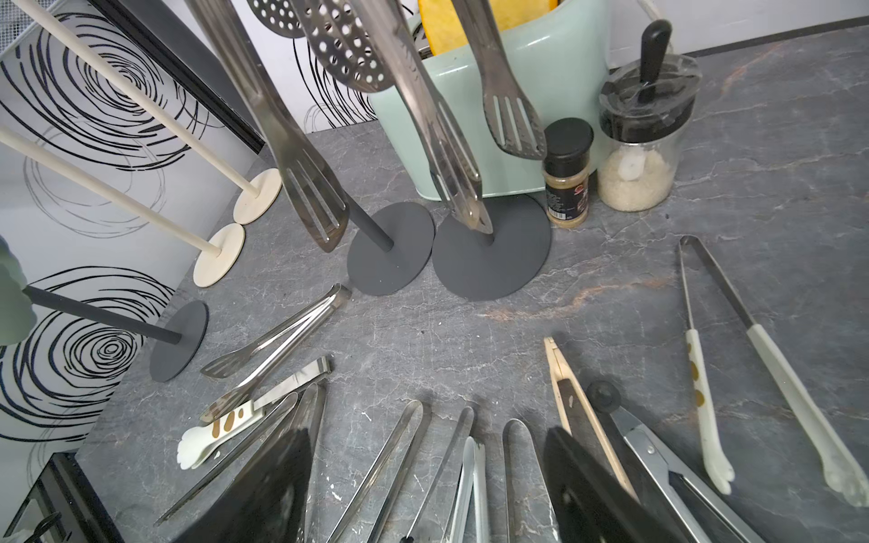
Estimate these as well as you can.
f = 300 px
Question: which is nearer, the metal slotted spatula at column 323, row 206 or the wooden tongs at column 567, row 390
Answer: metal slotted spatula

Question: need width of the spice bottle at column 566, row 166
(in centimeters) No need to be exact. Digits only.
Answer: 4

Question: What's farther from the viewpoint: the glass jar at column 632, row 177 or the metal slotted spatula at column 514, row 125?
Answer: glass jar

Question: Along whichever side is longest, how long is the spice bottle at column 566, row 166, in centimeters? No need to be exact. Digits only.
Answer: 10

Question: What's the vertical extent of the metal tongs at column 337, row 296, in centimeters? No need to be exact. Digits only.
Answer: 3

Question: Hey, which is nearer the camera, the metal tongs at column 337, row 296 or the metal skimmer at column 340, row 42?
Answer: metal skimmer

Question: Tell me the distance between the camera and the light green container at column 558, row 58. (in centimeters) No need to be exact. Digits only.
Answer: 23

